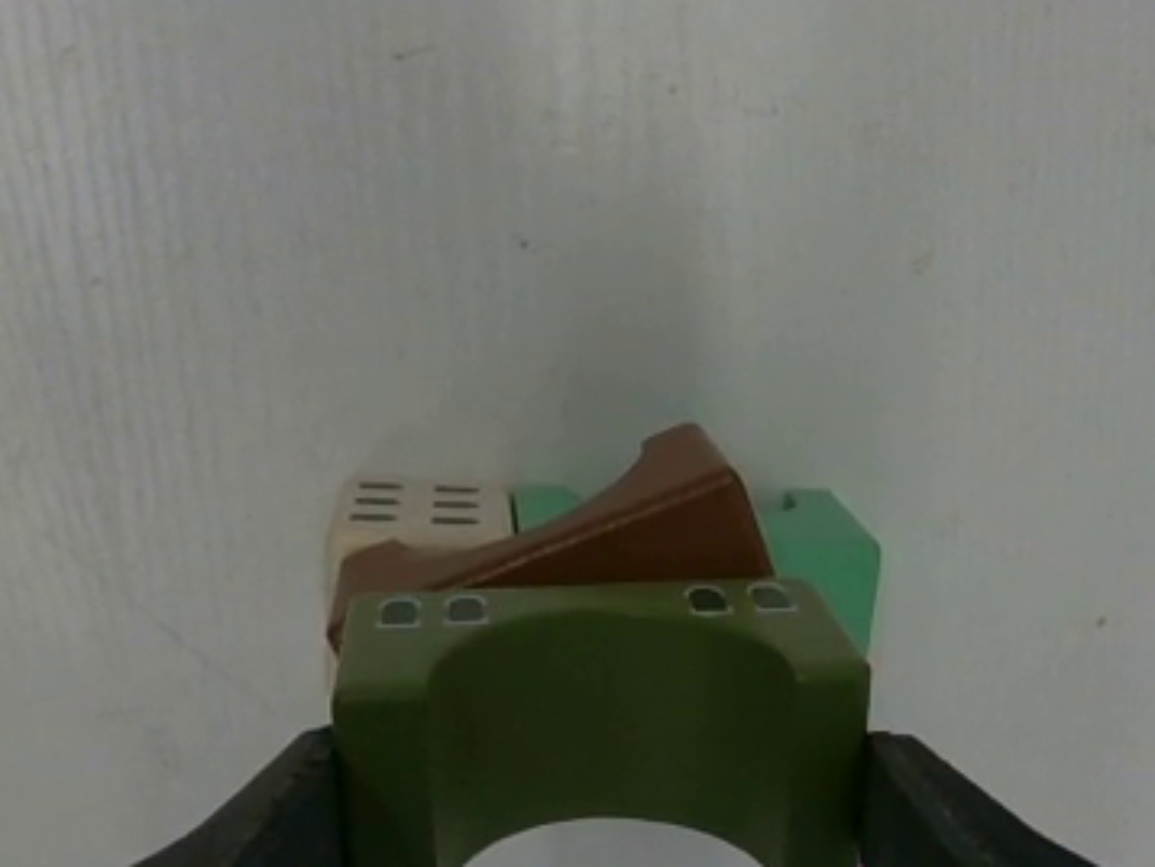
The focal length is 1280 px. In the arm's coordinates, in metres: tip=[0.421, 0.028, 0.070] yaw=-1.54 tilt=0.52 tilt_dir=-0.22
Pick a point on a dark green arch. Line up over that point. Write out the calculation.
Dark green arch: pixel (603, 723)
Going straight down, the gripper lands at: (610, 694)
Gap right in the picture: about 0.000 m
Gap up in the picture: about -0.004 m
Picture right, in the arm's axes = (cos(yaw), sin(yaw)) = (cos(-1.54), sin(-1.54)) = (0.031, -1.000)
Picture up, in the arm's axes = (-sin(yaw), cos(yaw)) = (1.000, 0.031)
Move = gap right * picture right + gap up * picture up = 0.000 * (0.031, -1.000) + (-0.004) * (1.000, 0.031) = (-0.004, 0.000) m
New position = tip + move = (0.421, 0.028) + (-0.004, 0.000) = (0.417, 0.028) m
Length of the move = sqrt((-0.004)^2 + 0.000^2) = 0.004 m
Lined up before the move (within 0.02 m)? 0.004 < 0.02, so yes
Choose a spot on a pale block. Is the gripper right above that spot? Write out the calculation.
Pale block: pixel (415, 509)
Going straight down, the gripper lands at: (610, 694)
Gap right in the picture: about -0.024 m
Gap up in the picture: about 0.003 m
Picture right, in the arm's axes = (cos(yaw), sin(yaw)) = (cos(-1.54), sin(-1.54)) = (0.031, -1.000)
Picture up, in the arm's axes = (-sin(yaw), cos(yaw)) = (1.000, 0.031)
Move = gap right * picture right + gap up * picture up = -0.024 * (0.031, -1.000) + 0.003 * (1.000, 0.031) = (0.002, 0.024) m
New position = tip + move = (0.421, 0.028) + (0.002, 0.024) = (0.423, 0.052) m
Length of the move = sqrt(0.002^2 + 0.024^2) = 0.024 m
Lined up (within 0.02 m)? 0.024 >= 0.02, so no
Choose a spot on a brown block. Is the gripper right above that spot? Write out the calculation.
Brown block: pixel (622, 525)
Going straight down, the gripper lands at: (610, 694)
Gap right in the picture: about 0.005 m
Gap up in the picture: about 0.014 m
Picture right, in the arm's axes = (cos(yaw), sin(yaw)) = (cos(-1.54), sin(-1.54)) = (0.031, -1.000)
Picture up, in the arm's axes = (-sin(yaw), cos(yaw)) = (1.000, 0.031)
Move = gap right * picture right + gap up * picture up = 0.005 * (0.031, -1.000) + 0.014 * (1.000, 0.031) = (0.014, -0.005) m
New position = tip + move = (0.421, 0.028) + (0.014, -0.005) = (0.435, 0.023) m
Length of the move = sqrt(0.014^2 + (-0.005)^2) = 0.015 m
Lined up (within 0.02 m)? 0.015 < 0.02, so yes
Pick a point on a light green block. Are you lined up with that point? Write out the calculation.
Light green block: pixel (823, 541)
Going straight down, the gripper lands at: (610, 694)
Gap right in the picture: about 0.042 m
Gap up in the picture: about -0.001 m
Picture right, in the arm's axes = (cos(yaw), sin(yaw)) = (cos(-1.54), sin(-1.54)) = (0.031, -1.000)
Picture up, in the arm's axes = (-sin(yaw), cos(yaw)) = (1.000, 0.031)
Move = gap right * picture right + gap up * picture up = 0.042 * (0.031, -1.000) + (-0.001) * (1.000, 0.031) = (0.000, -0.042) m
New position = tip + move = (0.421, 0.028) + (0.000, -0.042) = (0.421, -0.014) m
Length of the move = sqrt(0.000^2 + (-0.042)^2) = 0.042 m
Lined up (within 0.02 m)? 0.042 >= 0.02, so no
